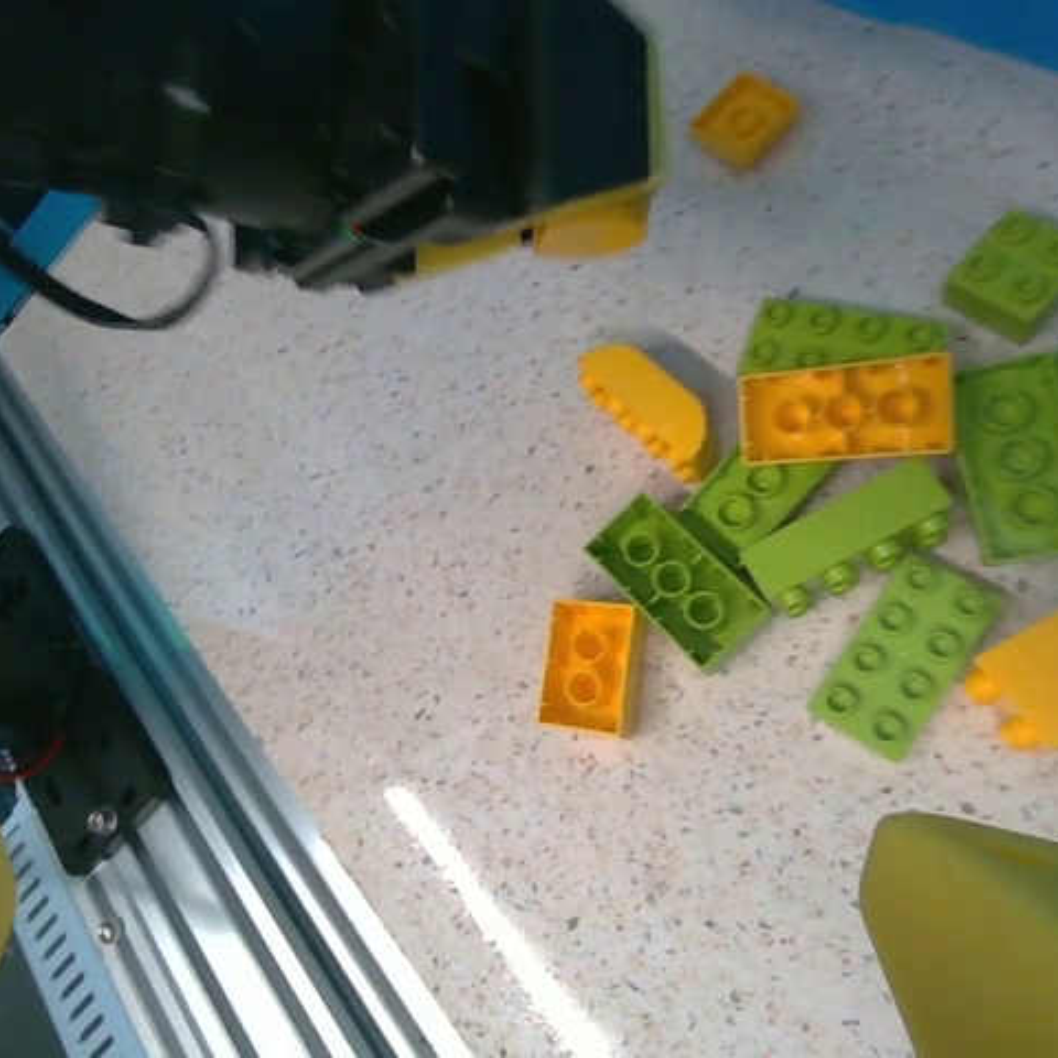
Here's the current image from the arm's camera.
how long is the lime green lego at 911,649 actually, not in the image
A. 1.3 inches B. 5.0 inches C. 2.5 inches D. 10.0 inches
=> C
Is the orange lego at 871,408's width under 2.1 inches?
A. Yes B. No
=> A
